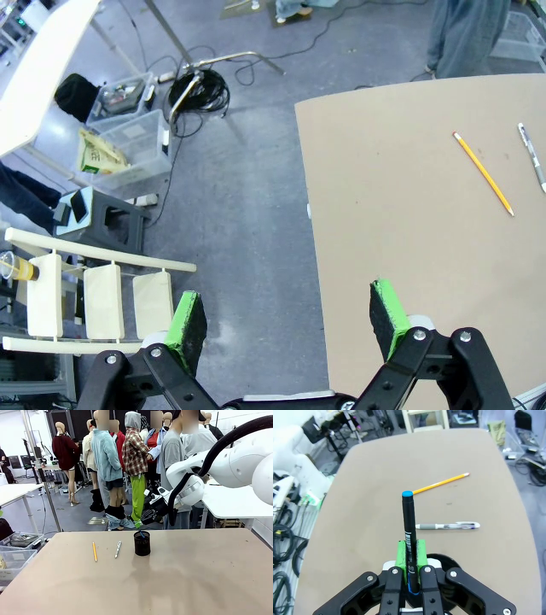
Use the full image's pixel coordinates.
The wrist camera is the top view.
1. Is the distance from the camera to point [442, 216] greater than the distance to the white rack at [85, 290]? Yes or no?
No
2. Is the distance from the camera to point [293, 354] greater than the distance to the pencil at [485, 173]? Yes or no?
Yes
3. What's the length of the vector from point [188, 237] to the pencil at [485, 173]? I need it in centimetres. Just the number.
139.1
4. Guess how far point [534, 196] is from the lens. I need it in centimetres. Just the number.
40.0
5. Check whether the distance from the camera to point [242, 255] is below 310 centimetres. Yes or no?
Yes
